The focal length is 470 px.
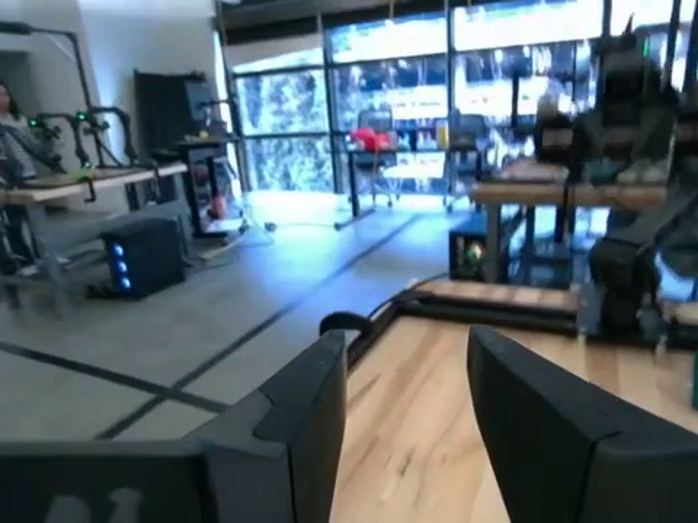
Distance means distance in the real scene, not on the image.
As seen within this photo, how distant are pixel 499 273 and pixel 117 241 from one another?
8.232 feet

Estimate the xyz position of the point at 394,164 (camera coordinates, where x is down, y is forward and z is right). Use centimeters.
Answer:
(-101.2, 494.4, 48.2)

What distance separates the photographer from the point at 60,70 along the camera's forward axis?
4.36m

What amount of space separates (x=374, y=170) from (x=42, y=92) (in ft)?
10.65

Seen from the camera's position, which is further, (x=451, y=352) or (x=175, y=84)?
(x=175, y=84)

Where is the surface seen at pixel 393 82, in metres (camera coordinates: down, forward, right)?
(-1.785, 4.687, 0.443)

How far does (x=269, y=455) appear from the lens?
0.176 ft

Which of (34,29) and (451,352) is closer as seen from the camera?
(451,352)

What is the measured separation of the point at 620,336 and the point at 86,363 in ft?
8.63

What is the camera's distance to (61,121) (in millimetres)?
3532

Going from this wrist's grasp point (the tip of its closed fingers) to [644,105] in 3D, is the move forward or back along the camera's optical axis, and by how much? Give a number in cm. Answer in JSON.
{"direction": "forward", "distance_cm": 40.9}

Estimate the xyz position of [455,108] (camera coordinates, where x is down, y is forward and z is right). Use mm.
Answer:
(-1455, 4455, 1015)

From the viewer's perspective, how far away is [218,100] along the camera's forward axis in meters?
4.78

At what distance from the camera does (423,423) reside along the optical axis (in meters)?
0.57

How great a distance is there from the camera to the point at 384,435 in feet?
1.83

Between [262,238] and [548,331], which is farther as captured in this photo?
[262,238]

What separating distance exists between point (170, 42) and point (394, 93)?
239.4 centimetres

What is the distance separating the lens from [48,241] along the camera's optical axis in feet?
10.03

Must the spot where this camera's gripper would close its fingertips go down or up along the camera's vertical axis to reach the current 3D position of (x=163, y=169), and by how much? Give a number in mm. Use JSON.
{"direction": "up", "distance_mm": 723}

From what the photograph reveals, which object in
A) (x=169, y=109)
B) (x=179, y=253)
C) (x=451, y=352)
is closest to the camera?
(x=451, y=352)

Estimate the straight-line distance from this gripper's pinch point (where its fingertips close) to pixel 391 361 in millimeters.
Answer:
628

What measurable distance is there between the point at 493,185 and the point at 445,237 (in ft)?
7.75

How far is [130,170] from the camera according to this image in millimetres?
3515

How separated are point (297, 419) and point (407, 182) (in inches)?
197.93

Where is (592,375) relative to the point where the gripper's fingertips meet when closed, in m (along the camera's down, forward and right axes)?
(0.137, 0.527, 0.323)

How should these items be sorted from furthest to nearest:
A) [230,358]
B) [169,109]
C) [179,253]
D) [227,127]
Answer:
[227,127]
[169,109]
[179,253]
[230,358]

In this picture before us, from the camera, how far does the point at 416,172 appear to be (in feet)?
16.13
